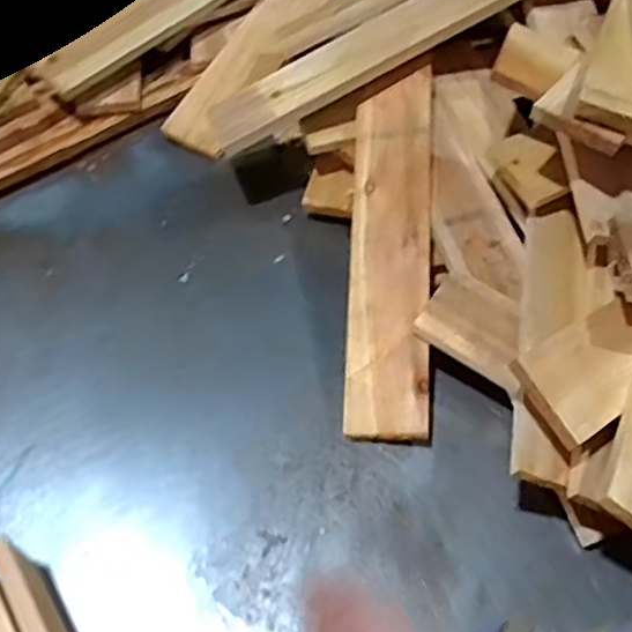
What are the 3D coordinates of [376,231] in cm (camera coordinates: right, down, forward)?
(6.1, -8.5, 70.1)

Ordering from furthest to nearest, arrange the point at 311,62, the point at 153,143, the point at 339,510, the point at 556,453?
the point at 153,143
the point at 311,62
the point at 339,510
the point at 556,453

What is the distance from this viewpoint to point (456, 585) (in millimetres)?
581

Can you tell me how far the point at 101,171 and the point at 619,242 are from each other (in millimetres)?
575

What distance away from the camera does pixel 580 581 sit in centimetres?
58.1

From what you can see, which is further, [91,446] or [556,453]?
[91,446]

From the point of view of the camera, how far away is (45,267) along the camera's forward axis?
76.2 cm

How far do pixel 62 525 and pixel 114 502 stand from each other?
0.047m

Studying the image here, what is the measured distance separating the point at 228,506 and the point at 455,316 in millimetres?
271

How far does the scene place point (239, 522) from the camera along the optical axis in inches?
24.18

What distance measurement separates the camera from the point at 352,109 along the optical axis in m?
0.751

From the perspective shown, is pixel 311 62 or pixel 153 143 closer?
pixel 311 62

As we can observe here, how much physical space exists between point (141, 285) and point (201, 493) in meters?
0.244

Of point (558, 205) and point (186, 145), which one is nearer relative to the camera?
point (558, 205)

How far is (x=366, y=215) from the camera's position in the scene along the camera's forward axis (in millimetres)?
710

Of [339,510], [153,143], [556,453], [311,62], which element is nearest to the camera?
[556,453]

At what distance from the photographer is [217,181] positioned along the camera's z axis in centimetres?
81.9

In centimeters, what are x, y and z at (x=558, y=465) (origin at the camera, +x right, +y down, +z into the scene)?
(19.5, 12.0, 55.3)

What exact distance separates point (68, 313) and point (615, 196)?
0.557 m

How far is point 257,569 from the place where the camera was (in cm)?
59.2

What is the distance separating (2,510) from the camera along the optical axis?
623 millimetres

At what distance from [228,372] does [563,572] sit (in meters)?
0.358

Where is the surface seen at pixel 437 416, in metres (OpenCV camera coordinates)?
(0.118, 0.098, 0.670)
